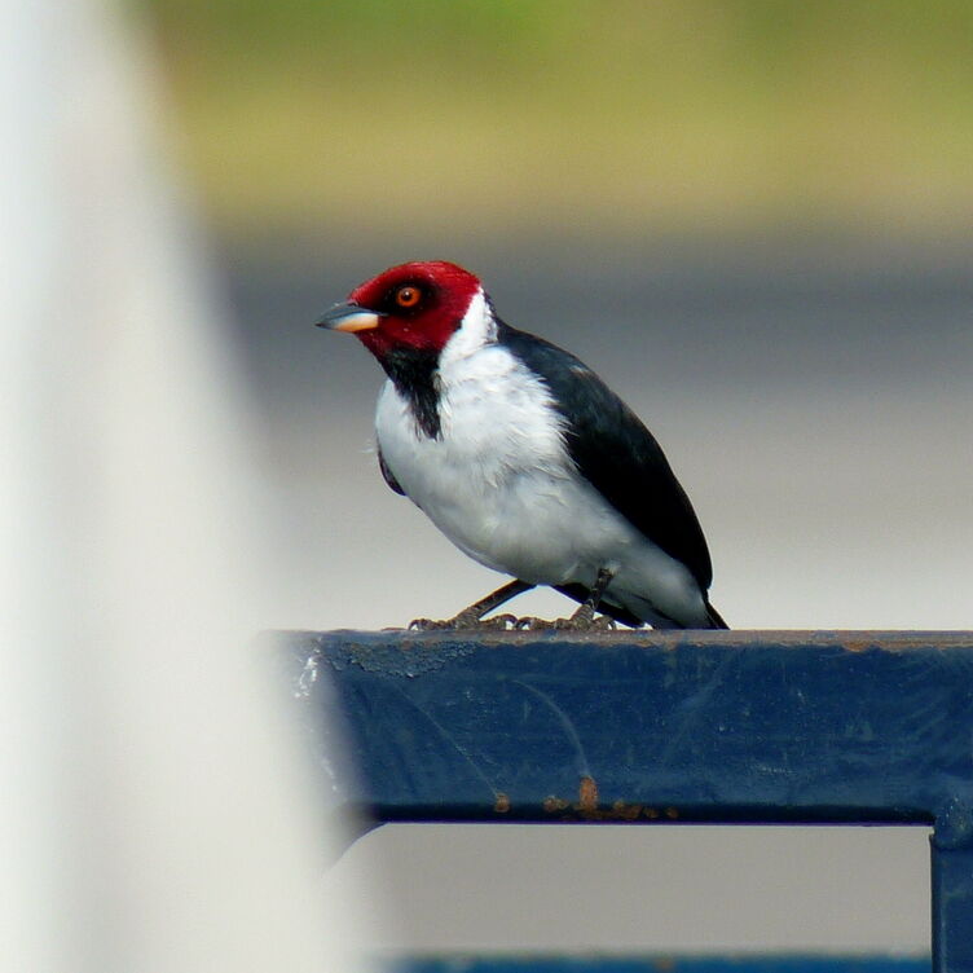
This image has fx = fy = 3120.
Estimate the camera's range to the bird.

84.0 cm

